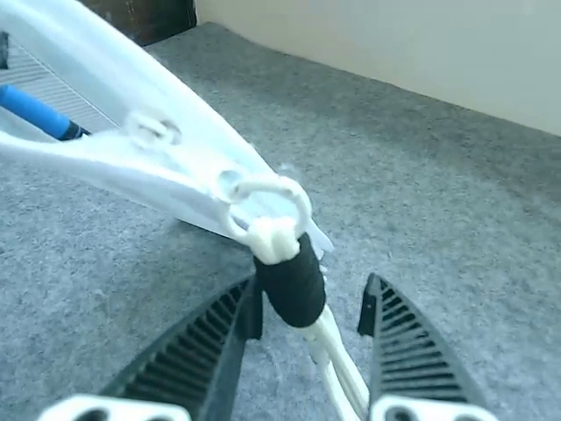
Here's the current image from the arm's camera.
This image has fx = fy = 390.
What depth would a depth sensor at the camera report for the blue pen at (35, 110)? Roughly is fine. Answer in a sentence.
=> The estimated depth of the blue pen at (35, 110) from the camera is 15 centimeters.
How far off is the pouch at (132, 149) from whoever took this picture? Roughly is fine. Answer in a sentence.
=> The depth at the pouch at (132, 149) is 9 centimeters.
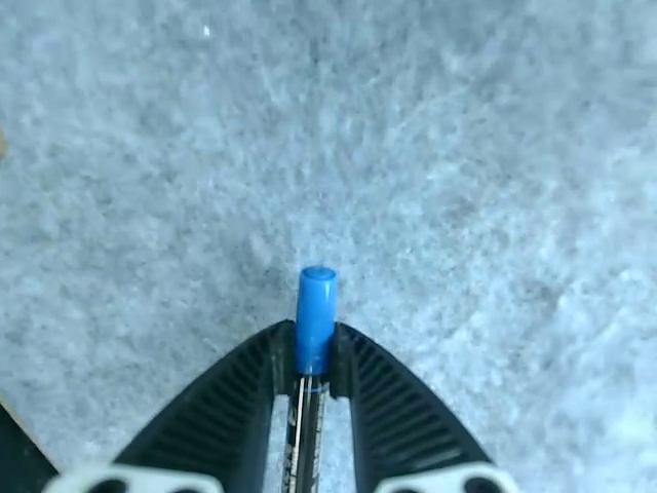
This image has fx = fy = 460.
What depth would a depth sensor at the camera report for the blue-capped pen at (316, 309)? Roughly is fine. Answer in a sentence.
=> The estimated depth of the blue-capped pen at (316, 309) from the camera is 11 centimeters.
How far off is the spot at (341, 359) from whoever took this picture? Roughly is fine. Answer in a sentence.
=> The depth at the spot at (341, 359) is 11 centimeters.
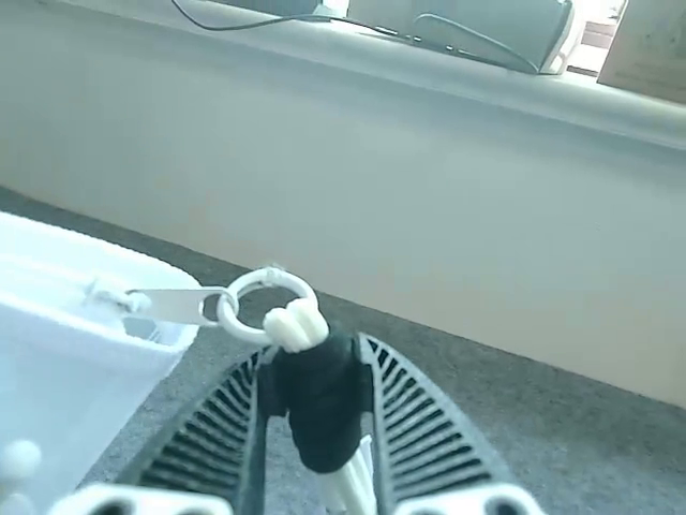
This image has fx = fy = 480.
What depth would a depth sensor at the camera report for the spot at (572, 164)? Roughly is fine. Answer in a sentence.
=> The estimated depth of the spot at (572, 164) from the camera is 43 centimeters.
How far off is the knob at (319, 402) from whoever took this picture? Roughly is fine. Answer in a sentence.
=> The depth at the knob at (319, 402) is 12 centimeters.
